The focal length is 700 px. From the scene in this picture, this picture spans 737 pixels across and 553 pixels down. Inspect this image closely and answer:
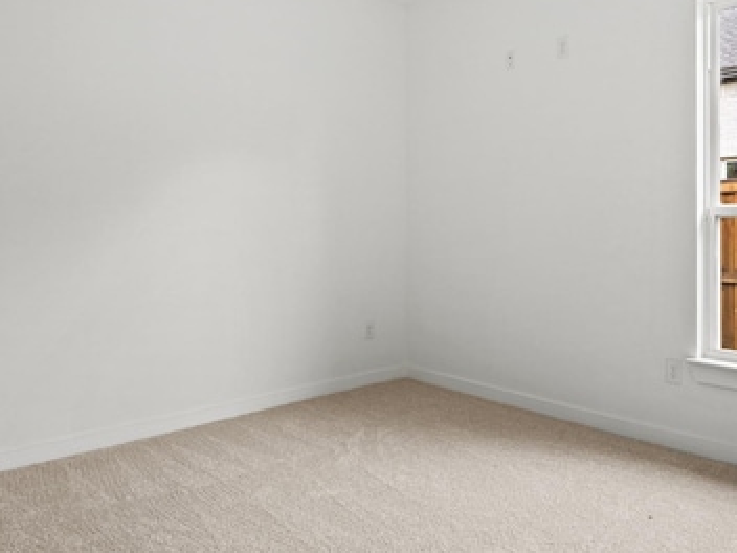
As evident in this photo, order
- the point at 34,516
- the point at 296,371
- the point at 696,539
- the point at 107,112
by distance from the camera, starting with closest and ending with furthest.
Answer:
the point at 696,539
the point at 34,516
the point at 107,112
the point at 296,371

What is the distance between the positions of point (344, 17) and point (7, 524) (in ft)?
10.6

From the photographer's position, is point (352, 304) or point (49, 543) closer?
point (49, 543)

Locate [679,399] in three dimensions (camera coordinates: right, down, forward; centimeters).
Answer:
(148, 58, 323)

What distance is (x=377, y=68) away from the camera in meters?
4.55

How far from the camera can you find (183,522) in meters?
2.69

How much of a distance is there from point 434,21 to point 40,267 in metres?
2.72

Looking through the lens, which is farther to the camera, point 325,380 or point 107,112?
point 325,380

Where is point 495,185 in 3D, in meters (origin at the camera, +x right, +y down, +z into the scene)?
(0.76, -0.55, 4.10)

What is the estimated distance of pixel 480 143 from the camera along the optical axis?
4.17 meters

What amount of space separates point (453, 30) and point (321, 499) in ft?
9.59

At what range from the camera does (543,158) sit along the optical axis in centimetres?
379

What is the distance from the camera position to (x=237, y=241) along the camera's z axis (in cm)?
399

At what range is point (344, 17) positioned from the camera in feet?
14.3

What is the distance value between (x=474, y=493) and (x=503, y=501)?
0.45ft

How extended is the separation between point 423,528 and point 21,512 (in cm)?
152

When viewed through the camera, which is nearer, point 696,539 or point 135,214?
point 696,539

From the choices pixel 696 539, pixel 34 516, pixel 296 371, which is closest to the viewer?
pixel 696 539

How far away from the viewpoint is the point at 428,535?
2494 millimetres

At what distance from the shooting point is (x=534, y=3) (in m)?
3.77

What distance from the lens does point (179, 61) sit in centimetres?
371

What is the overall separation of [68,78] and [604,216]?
2689mm

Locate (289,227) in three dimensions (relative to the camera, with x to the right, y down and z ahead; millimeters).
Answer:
(-452, -299, 4207)
